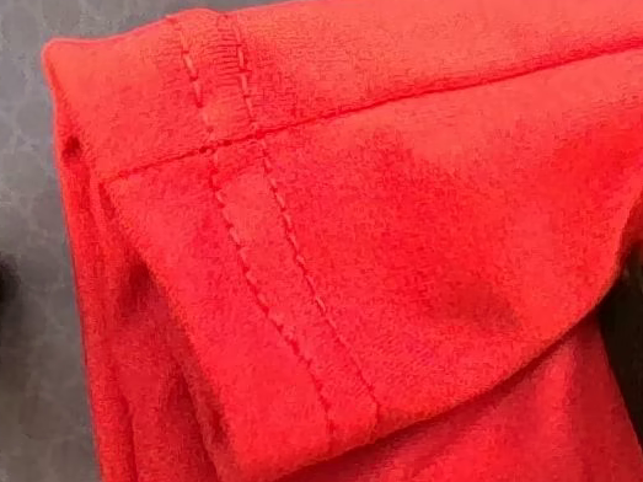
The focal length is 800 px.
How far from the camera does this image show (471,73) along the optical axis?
0.11 metres

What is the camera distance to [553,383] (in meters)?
0.12

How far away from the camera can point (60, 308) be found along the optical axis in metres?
0.12

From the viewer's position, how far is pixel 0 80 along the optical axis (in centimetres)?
12.4

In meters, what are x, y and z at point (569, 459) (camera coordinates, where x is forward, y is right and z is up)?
(0.115, 0.035, -0.031)

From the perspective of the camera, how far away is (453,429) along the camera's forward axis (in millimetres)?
114

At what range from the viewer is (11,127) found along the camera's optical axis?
0.406ft

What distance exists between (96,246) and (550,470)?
0.07 meters

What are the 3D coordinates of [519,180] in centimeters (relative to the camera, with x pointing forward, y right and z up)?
(10.7, 2.5, 0.8)

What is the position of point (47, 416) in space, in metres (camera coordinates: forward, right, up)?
(0.122, -0.044, -0.028)

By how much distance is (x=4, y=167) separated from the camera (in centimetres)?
12.3

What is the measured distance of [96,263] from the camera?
108 mm

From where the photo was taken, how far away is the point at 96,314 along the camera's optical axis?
109 mm

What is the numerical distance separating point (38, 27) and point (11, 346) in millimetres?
51
